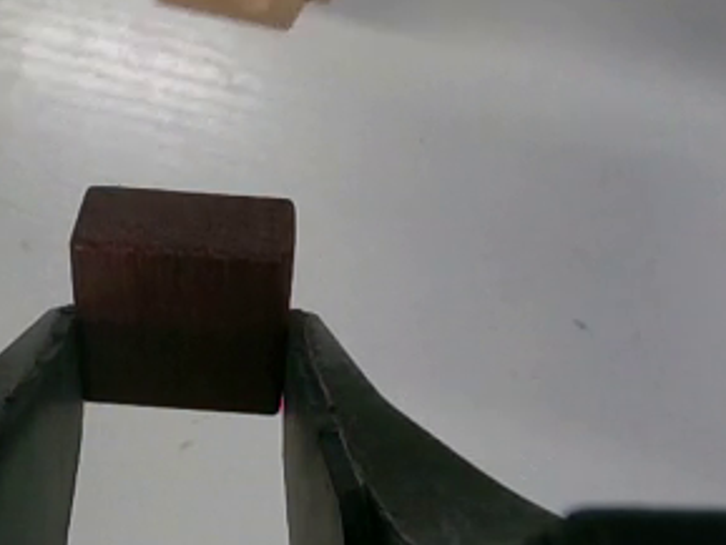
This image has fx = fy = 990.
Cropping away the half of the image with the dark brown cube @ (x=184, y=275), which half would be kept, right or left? right
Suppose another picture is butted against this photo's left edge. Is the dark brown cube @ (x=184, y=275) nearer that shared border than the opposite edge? yes
